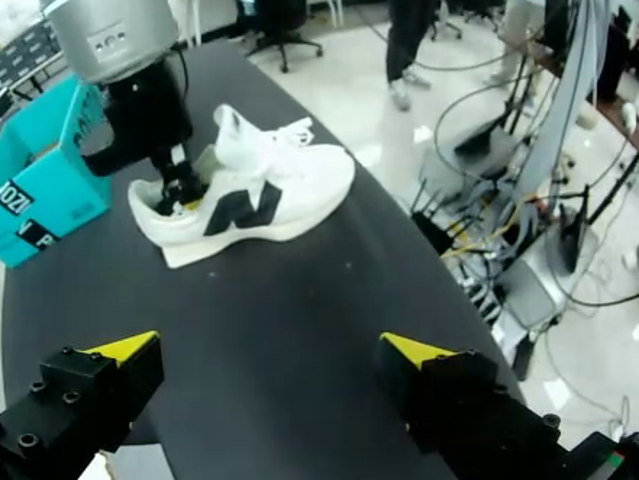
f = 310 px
* **the shoe located at (244, 192)–the spot at pixel (9, 234) distance:** 45.1 centimeters
* **the spot at pixel (529, 287)–the spot at pixel (45, 296) distance:** 124.3 centimeters
* **the spot at pixel (404, 131)–the spot at pixel (205, 406) distance:** 170.3 centimeters
* **the spot at pixel (391, 261)–the spot at pixel (92, 316) distance:** 41.6 centimeters
* **closer one (the spot at pixel (205, 406), the spot at pixel (92, 316)):** the spot at pixel (205, 406)
* **the spot at pixel (529, 287) distance to camera:** 83.1 centimeters
* **nearer the camera, the spot at pixel (404, 131) or the spot at pixel (9, 234):** the spot at pixel (9, 234)
